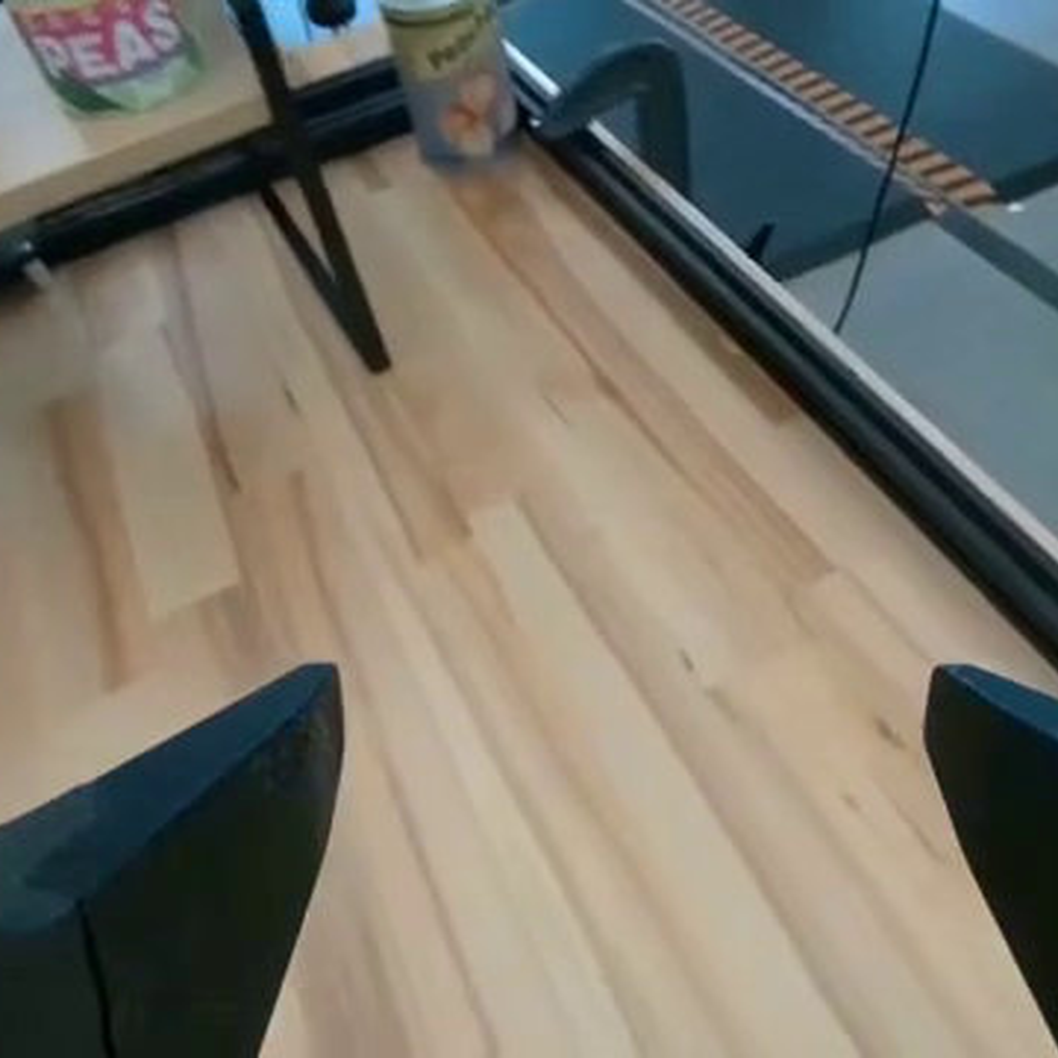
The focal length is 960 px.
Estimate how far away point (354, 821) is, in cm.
33.6
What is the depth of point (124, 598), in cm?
41.4
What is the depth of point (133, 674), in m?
0.389
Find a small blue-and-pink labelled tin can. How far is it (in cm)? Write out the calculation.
Pixel: (465, 83)
Edges: (406, 87), (507, 67)
Span in pixels = √((507 - 406)² + (87 - 67)²) = 103 px
True span ≈ 6.0 cm
Depth = focal length × true span / span in pixels = 960 × 6.0 / 103 = 55.9 cm
